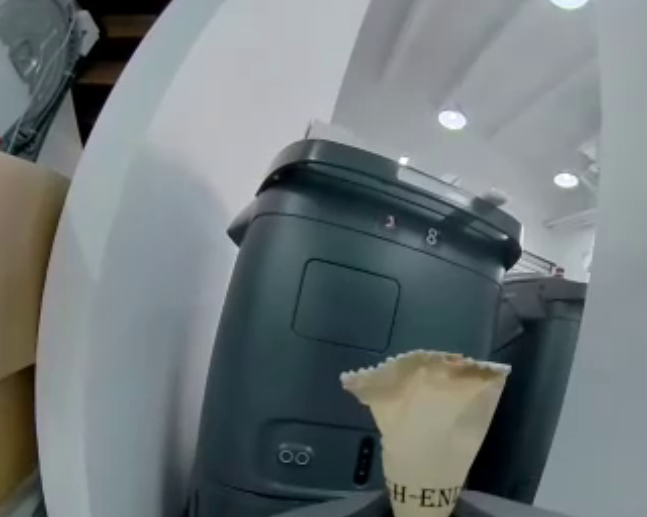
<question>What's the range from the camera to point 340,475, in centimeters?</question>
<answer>42.0</answer>
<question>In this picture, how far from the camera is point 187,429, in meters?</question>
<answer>0.727</answer>
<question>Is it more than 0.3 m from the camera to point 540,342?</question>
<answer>Yes</answer>
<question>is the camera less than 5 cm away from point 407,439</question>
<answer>No</answer>
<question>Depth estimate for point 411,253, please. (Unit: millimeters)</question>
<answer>504</answer>
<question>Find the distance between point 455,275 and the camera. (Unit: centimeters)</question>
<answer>51.3</answer>
